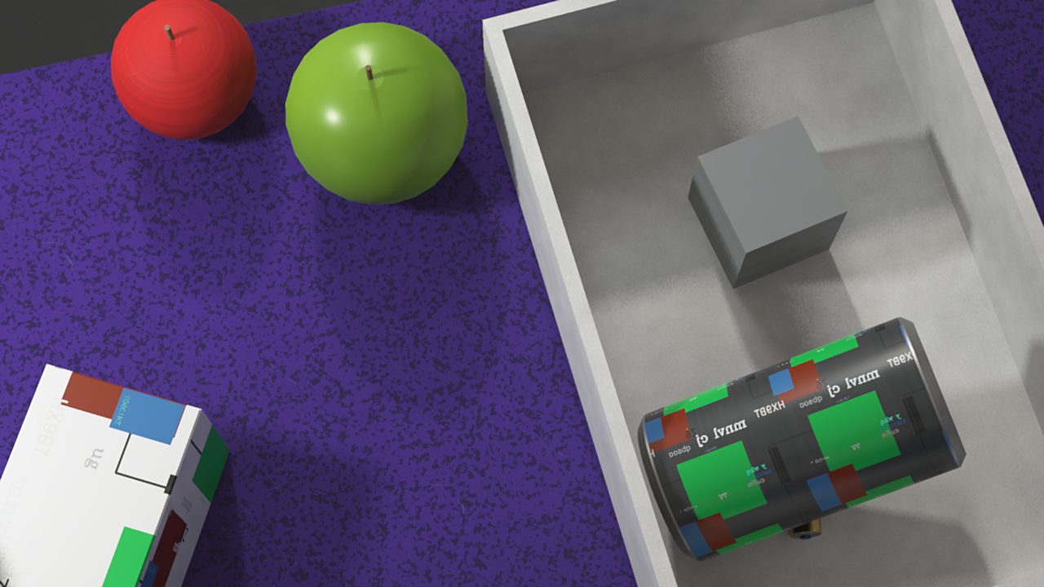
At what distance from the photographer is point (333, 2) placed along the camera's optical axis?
72.62 inches

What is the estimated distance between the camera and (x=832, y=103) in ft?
2.722

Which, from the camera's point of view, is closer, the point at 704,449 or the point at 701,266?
the point at 704,449

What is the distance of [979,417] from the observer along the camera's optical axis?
78.1 cm

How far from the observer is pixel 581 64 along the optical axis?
2.688ft

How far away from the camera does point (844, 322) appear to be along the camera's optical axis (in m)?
0.795

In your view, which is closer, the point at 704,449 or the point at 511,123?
the point at 704,449

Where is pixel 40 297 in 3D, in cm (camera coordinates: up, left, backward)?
(-0.2, 22.1, -80.3)

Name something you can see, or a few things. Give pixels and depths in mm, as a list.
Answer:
- cube (766, 202): 761 mm

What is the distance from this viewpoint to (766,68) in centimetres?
83.6

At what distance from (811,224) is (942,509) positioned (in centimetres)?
13.9

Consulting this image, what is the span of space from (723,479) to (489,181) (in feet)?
0.652

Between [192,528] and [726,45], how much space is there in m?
0.337

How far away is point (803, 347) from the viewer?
792 millimetres

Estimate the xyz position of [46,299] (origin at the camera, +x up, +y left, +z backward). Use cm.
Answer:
(-0.3, 21.8, -80.2)

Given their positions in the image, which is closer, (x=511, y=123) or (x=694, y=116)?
(x=511, y=123)

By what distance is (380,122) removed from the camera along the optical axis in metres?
0.752

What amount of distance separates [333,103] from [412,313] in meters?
0.107
